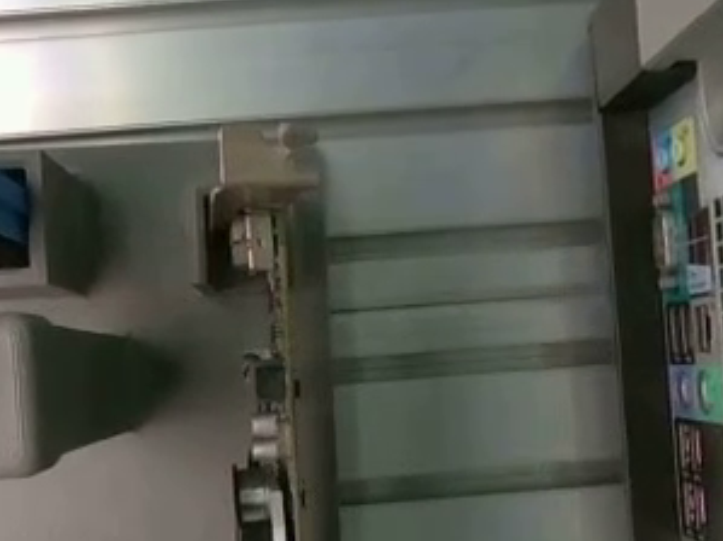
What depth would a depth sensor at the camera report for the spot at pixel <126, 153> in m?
Somewhere near 0.309 m.

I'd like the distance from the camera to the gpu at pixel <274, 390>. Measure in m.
Depth: 0.226 m.

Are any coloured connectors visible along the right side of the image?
Yes, several coloured connectors are visible there.

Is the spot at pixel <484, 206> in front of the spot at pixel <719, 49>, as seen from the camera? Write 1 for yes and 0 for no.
0

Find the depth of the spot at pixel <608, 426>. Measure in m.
Roughly 0.310 m.

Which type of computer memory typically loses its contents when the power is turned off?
Random-access memory (RAM)

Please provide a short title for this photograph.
Computer hardware on a grey surface

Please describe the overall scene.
A circuit board with a metal bracket stands on edge near the centre of a grey surface, beside a series of pale horizontal panels. A panel of computer ports runs along the right side, and grey gripper-like parts enter from the left.

